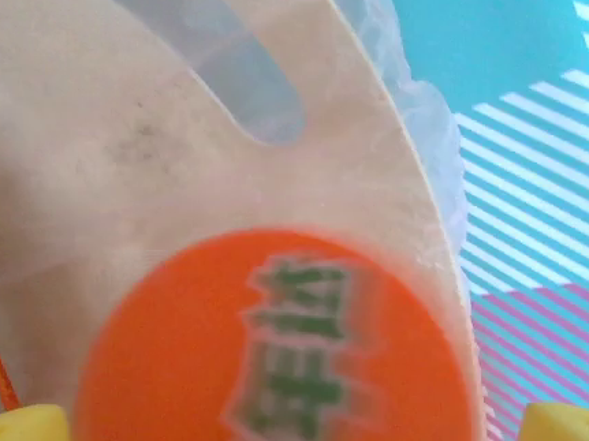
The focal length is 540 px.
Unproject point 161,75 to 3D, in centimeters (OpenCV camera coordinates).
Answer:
(-4.4, -4.9, 18.0)

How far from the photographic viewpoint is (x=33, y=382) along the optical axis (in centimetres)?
30.1

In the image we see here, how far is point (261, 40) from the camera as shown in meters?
0.159

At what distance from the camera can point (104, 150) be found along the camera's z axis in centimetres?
21.4

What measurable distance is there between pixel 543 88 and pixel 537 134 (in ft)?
0.063

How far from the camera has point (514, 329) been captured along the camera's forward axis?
25.7 centimetres

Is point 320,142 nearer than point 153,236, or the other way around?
point 320,142

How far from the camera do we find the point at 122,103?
19.4 centimetres

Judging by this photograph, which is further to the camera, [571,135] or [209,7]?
[571,135]

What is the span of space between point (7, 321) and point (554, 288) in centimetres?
28.8

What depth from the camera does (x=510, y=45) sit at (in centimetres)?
22.3

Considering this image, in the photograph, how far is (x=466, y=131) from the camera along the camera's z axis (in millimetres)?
244

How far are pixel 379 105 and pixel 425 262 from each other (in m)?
0.052

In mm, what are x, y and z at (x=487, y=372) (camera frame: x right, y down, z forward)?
(98, 77, 272)

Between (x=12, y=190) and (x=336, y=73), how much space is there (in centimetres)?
16.6

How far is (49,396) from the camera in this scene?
0.301 meters

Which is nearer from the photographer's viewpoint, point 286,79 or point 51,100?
point 286,79

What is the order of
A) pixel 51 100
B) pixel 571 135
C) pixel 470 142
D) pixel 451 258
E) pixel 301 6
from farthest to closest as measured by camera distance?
pixel 470 142 → pixel 571 135 → pixel 51 100 → pixel 451 258 → pixel 301 6

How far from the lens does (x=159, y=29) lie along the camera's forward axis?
0.164 meters

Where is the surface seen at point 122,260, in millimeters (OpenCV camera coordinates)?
(-78, 18, 243)

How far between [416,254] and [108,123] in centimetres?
12.3

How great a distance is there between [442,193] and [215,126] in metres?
0.081

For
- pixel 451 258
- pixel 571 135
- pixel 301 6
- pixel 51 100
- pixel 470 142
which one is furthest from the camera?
pixel 470 142
